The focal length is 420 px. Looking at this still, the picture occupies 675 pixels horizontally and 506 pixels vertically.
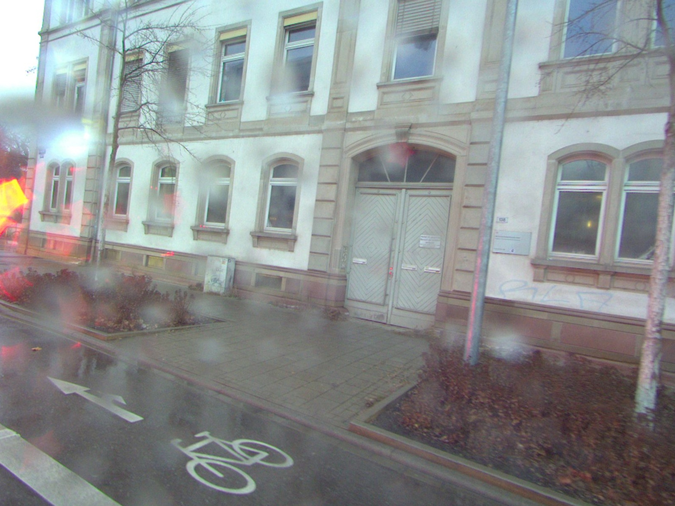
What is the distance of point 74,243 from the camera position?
15462 millimetres

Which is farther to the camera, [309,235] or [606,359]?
[309,235]

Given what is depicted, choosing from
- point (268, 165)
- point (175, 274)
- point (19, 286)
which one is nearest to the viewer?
point (19, 286)

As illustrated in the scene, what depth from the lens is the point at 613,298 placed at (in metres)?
7.60

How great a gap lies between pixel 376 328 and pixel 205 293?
5219mm

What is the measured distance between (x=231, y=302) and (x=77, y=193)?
956cm

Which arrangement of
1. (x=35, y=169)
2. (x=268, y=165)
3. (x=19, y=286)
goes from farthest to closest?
1. (x=35, y=169)
2. (x=268, y=165)
3. (x=19, y=286)

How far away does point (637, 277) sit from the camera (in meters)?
7.43

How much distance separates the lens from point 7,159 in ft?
47.7

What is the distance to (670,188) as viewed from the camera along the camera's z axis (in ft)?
24.7

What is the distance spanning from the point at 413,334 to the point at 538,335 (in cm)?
232

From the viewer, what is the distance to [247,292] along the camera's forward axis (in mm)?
11426

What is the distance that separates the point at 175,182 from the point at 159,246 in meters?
2.08

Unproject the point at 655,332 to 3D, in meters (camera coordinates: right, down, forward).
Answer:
(5.31, 1.29, 7.25)

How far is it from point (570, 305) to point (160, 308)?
298 inches

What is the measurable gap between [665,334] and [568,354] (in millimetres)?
1450

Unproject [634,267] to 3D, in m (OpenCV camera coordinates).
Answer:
(5.19, 0.25, 7.62)

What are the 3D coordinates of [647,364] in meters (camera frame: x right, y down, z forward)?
(5.16, 1.80, 7.22)

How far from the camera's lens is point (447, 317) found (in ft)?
28.9

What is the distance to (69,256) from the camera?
51.4 ft

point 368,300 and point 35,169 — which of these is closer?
point 368,300

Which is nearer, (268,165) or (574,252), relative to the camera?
(574,252)

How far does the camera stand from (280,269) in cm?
1098
